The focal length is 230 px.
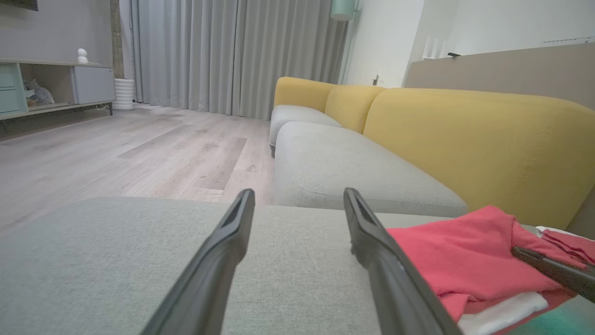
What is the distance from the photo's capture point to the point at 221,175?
1.375 m

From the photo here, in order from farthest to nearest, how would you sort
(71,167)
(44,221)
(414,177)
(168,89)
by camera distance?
(168,89) → (71,167) → (414,177) → (44,221)

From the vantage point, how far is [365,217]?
0.089m

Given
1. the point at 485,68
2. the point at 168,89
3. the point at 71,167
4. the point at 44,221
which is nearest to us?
the point at 44,221

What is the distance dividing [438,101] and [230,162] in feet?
4.188

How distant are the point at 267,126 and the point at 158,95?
171.1cm

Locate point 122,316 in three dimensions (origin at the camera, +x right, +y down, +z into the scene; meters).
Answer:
(-0.146, 0.117, 0.183)

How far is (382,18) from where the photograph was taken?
2168mm

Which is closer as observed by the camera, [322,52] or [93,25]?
[93,25]

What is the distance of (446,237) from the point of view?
247 mm

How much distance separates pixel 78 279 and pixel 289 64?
355.9 centimetres

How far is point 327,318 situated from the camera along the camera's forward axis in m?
0.207

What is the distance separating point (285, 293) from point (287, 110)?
2051mm

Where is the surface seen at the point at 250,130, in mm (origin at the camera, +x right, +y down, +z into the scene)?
(-538, -535, 2635)

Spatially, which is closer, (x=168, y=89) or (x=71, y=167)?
(x=71, y=167)

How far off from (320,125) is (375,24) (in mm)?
1723

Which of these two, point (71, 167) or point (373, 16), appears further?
point (373, 16)

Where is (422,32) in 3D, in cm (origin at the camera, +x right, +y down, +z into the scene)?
(90.6, -104.1, 159.1)

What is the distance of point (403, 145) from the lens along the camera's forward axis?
1.119m

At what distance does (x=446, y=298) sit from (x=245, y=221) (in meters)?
0.206

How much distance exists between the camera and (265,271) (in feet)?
0.816

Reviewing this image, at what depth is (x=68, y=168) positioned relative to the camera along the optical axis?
1154 mm

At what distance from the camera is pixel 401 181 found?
681 mm
